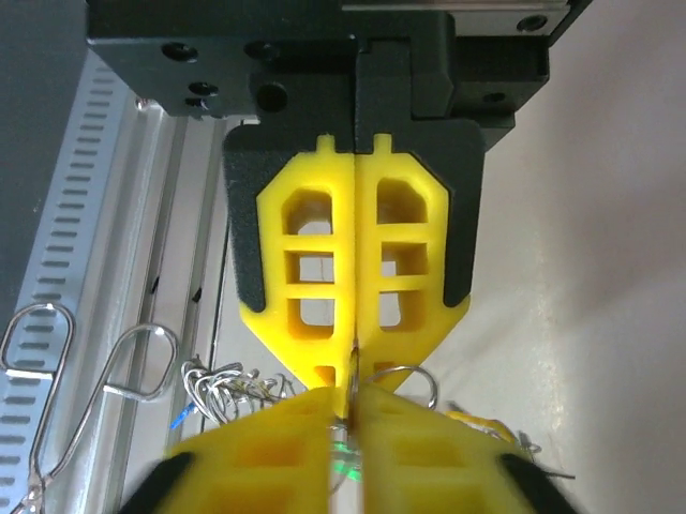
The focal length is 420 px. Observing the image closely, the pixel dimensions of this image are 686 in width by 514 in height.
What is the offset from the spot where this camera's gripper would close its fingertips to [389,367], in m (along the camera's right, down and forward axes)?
(0.010, -0.008, 0.004)

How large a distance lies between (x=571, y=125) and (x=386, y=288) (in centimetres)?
32.9

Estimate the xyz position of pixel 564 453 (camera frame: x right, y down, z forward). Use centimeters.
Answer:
(14.1, 12.4, 26.4)

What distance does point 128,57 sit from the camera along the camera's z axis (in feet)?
0.271

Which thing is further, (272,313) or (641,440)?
(641,440)

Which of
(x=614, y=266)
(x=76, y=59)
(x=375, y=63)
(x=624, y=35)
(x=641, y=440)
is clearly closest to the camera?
(x=375, y=63)

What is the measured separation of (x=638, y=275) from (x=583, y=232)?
0.159ft

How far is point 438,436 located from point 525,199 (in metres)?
0.289

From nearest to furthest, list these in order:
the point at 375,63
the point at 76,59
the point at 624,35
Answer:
1. the point at 375,63
2. the point at 76,59
3. the point at 624,35

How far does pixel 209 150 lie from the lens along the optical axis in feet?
1.042

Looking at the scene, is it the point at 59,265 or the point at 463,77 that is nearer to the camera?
the point at 463,77

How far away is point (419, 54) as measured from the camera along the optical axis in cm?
8.3

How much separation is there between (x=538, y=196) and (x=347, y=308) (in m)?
0.279

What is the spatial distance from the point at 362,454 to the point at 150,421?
0.778 feet

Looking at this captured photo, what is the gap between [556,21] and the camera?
92 mm

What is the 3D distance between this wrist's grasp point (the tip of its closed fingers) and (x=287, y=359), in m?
0.017

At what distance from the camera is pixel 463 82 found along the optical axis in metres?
0.102

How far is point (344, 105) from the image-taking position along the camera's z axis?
8.6cm

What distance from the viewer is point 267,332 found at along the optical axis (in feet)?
0.314

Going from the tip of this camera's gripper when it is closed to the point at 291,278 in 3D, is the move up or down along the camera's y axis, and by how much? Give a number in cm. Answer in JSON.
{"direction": "up", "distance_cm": 2.9}

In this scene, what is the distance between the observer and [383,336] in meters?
0.096

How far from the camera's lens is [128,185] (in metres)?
0.304

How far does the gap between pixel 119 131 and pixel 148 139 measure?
24 millimetres

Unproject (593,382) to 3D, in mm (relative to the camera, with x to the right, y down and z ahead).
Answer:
(169, 84, 279)

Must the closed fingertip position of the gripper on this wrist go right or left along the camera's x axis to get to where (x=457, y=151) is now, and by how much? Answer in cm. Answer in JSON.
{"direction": "right", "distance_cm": 2.3}

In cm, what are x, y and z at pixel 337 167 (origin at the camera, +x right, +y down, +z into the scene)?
(-0.1, -1.8, 8.5)

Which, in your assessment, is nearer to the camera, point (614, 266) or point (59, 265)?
point (59, 265)
